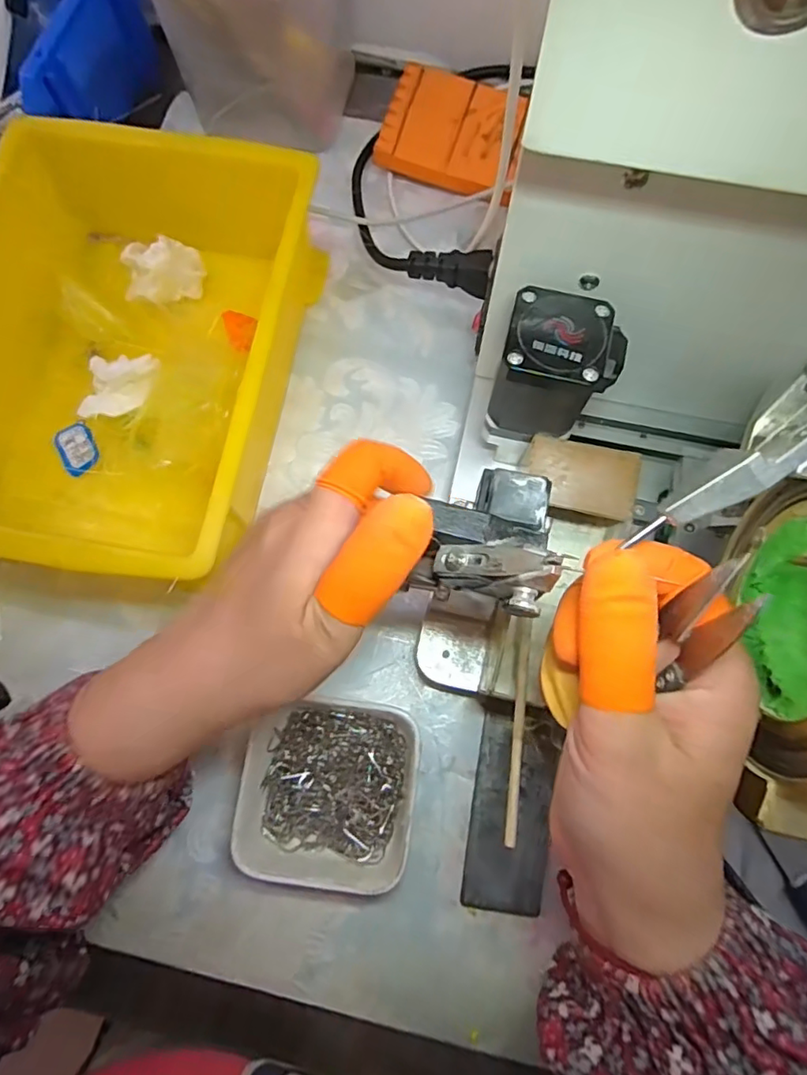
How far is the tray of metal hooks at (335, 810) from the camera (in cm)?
27.2
